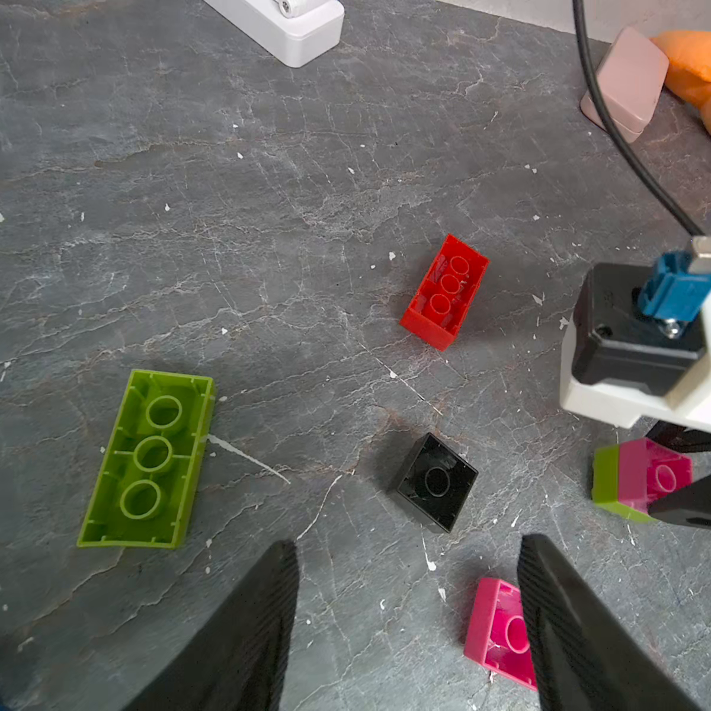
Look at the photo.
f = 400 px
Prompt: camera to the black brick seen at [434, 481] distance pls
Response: 19.5 cm.

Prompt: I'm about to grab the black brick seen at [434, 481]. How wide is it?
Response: 3.5 cm.

